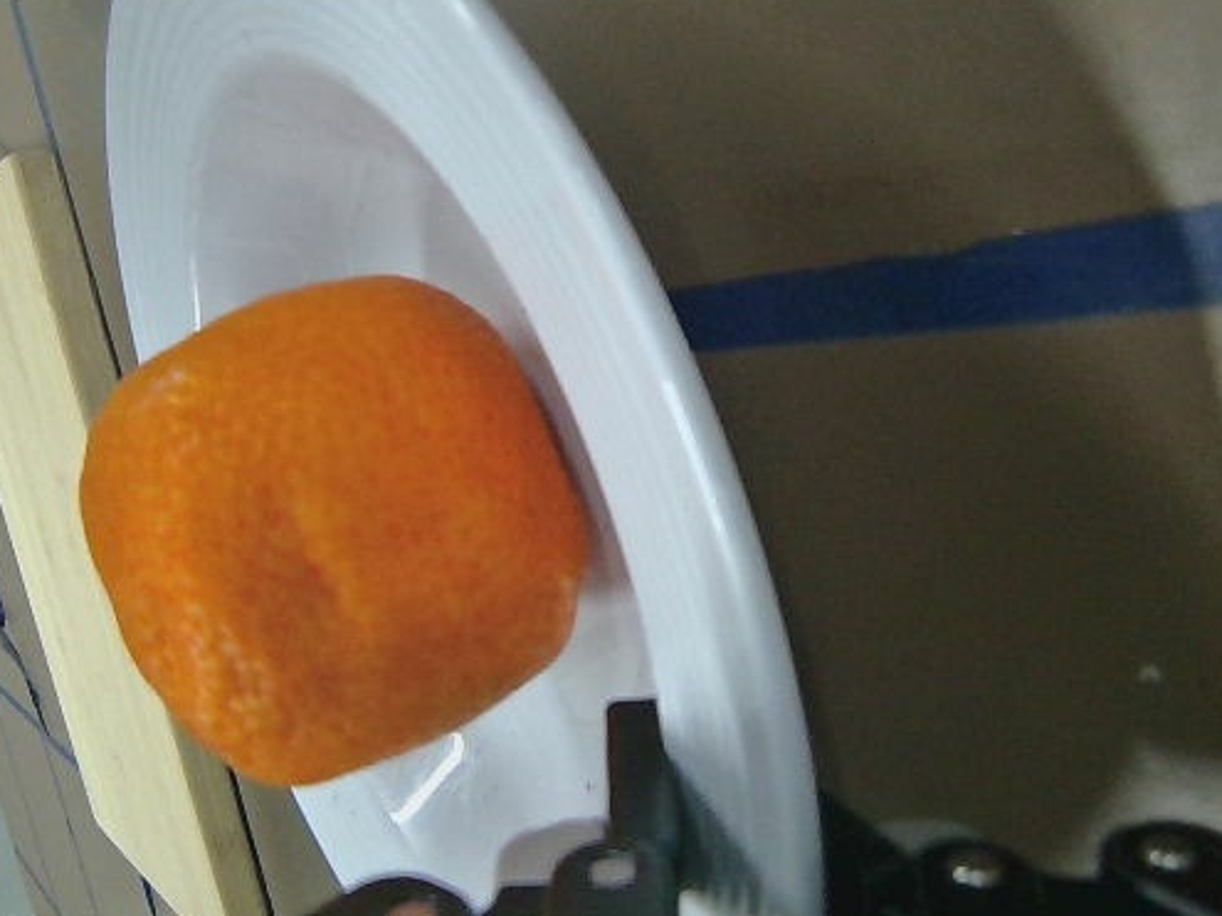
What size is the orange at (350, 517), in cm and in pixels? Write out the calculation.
Actual span: about 6.3 cm
Endpoints: (118, 619), (548, 431)
Apparent span = sqrt((548 - 118)^2 + (619 - 431)^2) = 469 px
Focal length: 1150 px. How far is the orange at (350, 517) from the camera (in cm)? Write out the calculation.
Distance = focal length * actual span / apparent span = 1150 * 6.3 / 469 = 15.4 cm
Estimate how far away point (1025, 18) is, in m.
0.12
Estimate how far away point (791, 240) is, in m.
0.15
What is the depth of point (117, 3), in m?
0.21
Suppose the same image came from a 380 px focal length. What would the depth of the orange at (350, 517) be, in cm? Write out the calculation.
Distance = focal length * actual span / apparent span = 380 * 6.3 / 469 = 5.1 cm
